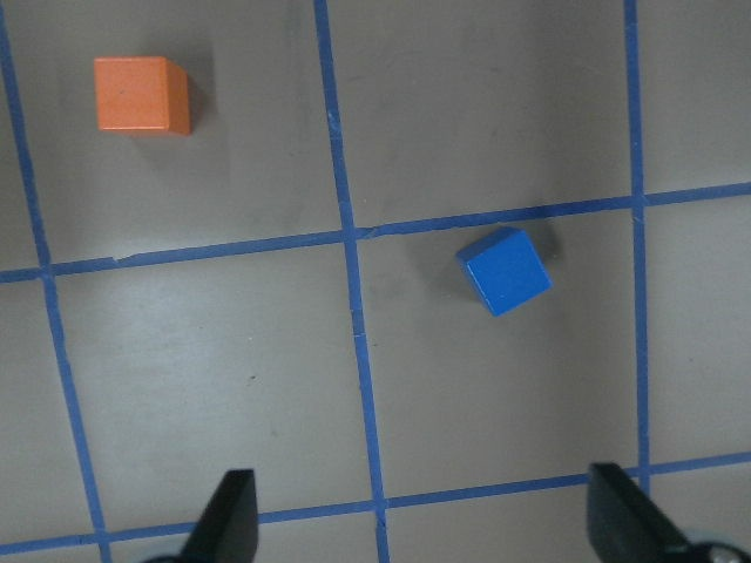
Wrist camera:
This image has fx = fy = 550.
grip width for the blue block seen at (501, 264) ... 5 centimetres.
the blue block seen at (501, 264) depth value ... 40 centimetres.
